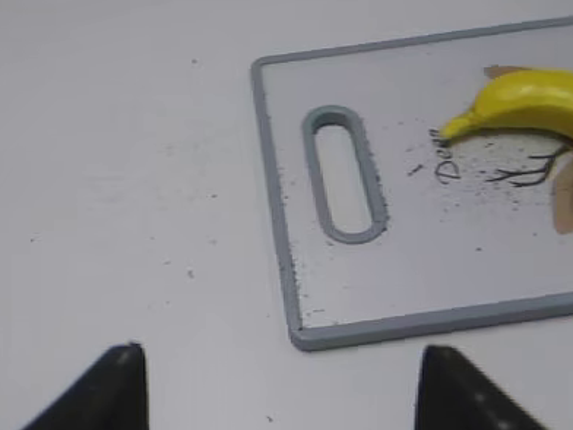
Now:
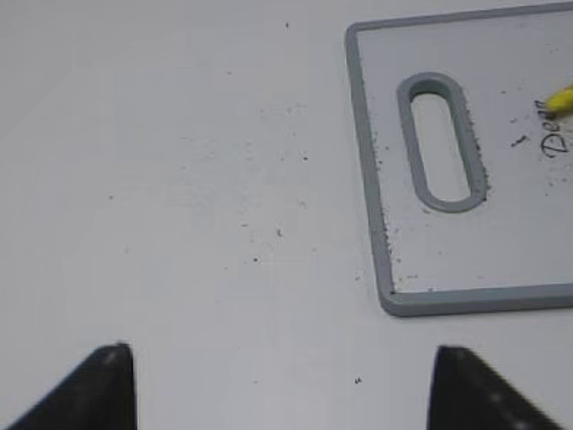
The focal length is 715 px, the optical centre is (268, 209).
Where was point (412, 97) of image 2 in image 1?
[316, 129]
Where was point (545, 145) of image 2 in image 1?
[440, 172]
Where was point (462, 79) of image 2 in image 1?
[361, 111]
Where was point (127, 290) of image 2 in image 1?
[40, 342]
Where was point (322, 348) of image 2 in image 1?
[236, 388]
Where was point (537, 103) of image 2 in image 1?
[431, 131]
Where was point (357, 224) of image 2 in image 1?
[266, 260]
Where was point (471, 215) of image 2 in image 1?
[373, 245]
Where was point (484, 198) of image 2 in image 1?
[384, 227]
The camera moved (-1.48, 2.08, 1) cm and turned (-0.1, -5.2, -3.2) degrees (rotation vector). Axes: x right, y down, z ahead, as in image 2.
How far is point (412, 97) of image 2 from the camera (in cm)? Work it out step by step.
Match in image 1: (316, 129)
Lens distortion: small
Without the rotation = (316, 129) rotated by (0.1, 5.2, 3.2) degrees = (386, 132)
Shift in y = 132 - 97 = 35 px
Pixels from centre = 132 - 209 = -77 px
Depth = (focal length * move down - pixels from centre * move ahead) / shift = (715 * 2.08 - (-77) * 1) / 35 = (1487.2 - (-77)) / 35 = 1564.2 / 35 = 44.7 cm
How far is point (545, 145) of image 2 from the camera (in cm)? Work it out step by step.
Match in image 1: (440, 172)
Lens distortion: small
Without the rotation = (440, 172) rotated by (0.1, 5.2, 3.2) degrees = (512, 182)
Shift in y = 182 - 145 = 37 px
Pixels from centre = 182 - 209 = -27 px
Depth = (focal length * move down - pixels from centre * move ahead) / shift = (715 * 2.08 - (-27) * 1) / 37 = (1487.2 - (-27)) / 37 = 1514.2 / 37 = 40.9 cm
